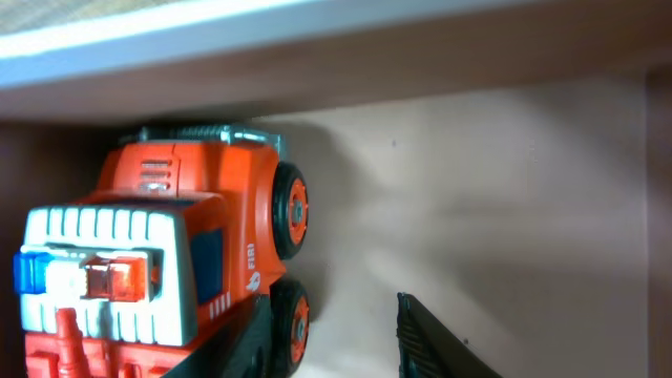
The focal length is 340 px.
the surface at 259,212 camera range	100 mm
nearer item, the surface at 146,154 vs the surface at 522,138	The surface at 146,154
the surface at 286,200 distance from the surface at 484,144	73 mm
